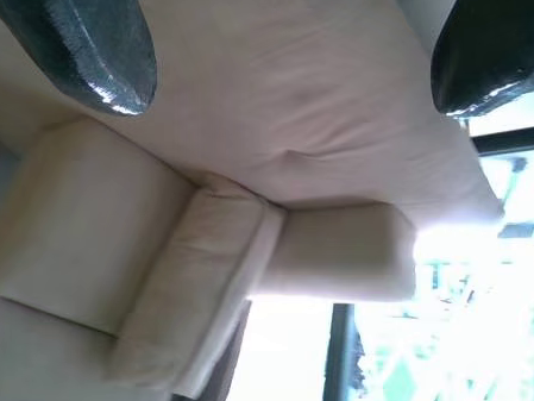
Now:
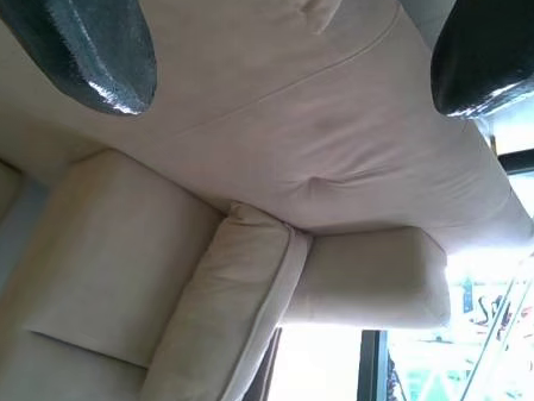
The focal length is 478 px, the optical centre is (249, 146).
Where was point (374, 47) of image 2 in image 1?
[353, 17]
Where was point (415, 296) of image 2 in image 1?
[385, 272]
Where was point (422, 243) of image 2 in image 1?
[393, 219]
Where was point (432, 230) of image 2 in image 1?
[403, 206]
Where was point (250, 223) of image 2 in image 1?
[224, 195]
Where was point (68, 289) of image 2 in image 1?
[38, 256]
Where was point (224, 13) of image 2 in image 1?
out of view
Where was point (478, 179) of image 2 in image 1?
[450, 157]
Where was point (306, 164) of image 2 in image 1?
[282, 137]
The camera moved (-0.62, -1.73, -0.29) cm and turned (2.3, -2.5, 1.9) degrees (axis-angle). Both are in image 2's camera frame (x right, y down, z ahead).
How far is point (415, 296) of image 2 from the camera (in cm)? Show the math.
Same point in image 1: (385, 272)
Lens distortion: small
With the camera's turn undone = (385, 272) rotated by (-2.3, 2.5, -1.9) degrees = (414, 290)
Shift in y = 290 - 296 = -6 px, too small to triangulate
Estimated depth ≈ 99.2 cm
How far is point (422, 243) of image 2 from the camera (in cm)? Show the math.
Same point in image 1: (393, 219)
Lens distortion: small
With the camera's turn undone = (393, 219) rotated by (-2.3, 2.5, -1.9) degrees = (420, 235)
Shift in y = 235 - 243 = -8 px, too small to triangulate
Estimated depth ≈ 102.5 cm
